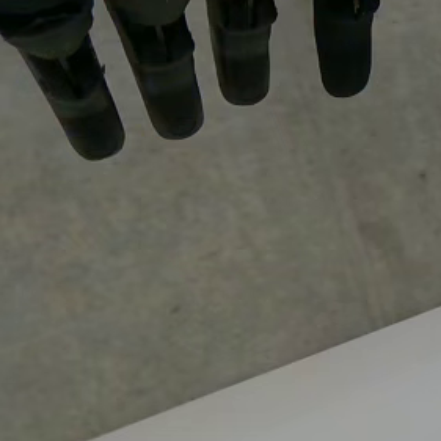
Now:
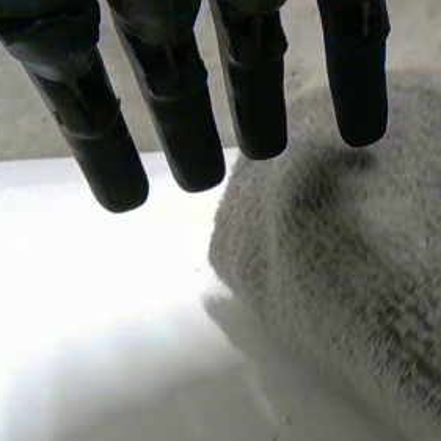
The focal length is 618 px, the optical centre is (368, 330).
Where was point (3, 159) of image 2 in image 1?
[308, 354]
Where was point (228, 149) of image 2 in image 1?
out of view
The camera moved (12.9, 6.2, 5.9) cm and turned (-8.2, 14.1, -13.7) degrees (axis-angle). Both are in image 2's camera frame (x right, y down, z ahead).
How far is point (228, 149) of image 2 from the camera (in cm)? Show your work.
Match in image 1: out of view, so can't triangulate
Depth by eye ≈ 67.8 cm
